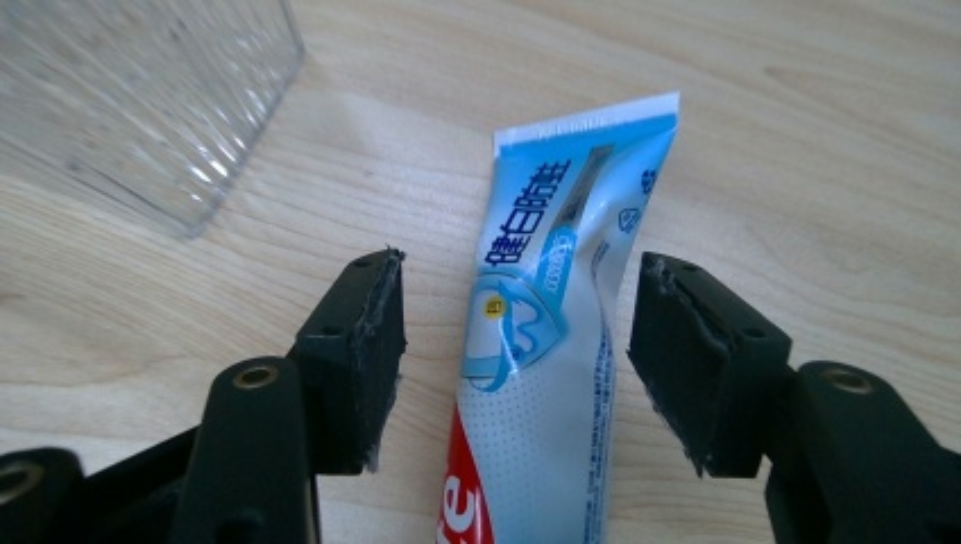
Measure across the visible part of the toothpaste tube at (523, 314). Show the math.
Physical span ~ 3.5 cm
Edges: (469, 306), (608, 327)
Span in pixels = sqrt((608 - 469)**2 + (327 - 306)**2) = 141 px
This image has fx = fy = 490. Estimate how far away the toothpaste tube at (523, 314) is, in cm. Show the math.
Depth = focal length * physical span / span in pixels = 490 * 3.5 / 141 = 12.2 cm
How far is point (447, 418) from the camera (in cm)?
14.2
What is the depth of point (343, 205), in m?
0.16
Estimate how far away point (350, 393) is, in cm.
7.4
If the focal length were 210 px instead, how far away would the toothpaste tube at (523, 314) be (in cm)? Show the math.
Depth = focal length * physical span / span in pixels = 210 * 3.5 / 141 = 5.2 cm
